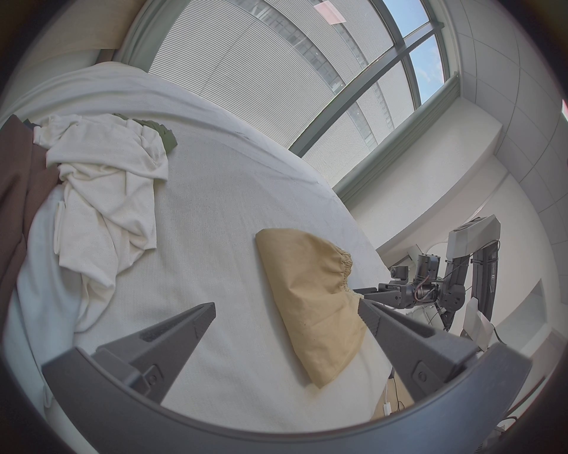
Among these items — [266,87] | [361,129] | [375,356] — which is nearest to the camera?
[375,356]

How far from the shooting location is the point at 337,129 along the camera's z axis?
1.26 meters

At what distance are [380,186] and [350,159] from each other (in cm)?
58.7

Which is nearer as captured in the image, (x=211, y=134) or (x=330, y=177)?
(x=211, y=134)

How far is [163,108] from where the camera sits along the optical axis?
309 millimetres

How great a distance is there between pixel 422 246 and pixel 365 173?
1373 mm

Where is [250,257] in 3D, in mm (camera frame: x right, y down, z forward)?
(-53, 48, 239)

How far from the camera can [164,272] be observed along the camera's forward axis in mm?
138

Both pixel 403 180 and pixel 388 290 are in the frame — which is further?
pixel 403 180

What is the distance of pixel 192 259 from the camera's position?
6.72 inches

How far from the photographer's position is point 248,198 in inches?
13.19

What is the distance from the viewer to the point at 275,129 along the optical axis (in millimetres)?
1180

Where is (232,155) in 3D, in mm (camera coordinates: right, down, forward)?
(-150, -210, 414)

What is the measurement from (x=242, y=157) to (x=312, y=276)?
16.06 inches

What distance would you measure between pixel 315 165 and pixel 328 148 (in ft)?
0.74

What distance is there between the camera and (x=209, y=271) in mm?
178

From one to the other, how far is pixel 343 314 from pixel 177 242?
26.1 centimetres

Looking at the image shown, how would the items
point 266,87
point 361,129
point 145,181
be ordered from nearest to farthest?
point 145,181, point 266,87, point 361,129

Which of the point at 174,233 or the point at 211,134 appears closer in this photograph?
the point at 174,233

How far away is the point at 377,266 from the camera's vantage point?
75.9 centimetres

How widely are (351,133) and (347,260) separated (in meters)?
1.52

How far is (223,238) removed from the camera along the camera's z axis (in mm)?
225

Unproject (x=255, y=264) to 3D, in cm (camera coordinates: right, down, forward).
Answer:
(-4.5, 5.9, 23.7)
